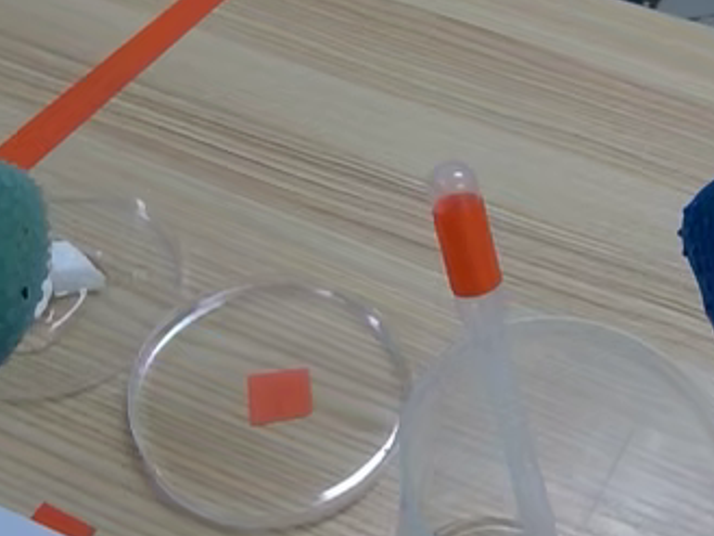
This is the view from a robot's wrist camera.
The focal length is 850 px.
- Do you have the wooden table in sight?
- Yes.
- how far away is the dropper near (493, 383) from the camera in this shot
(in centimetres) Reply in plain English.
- 21 centimetres from the camera.
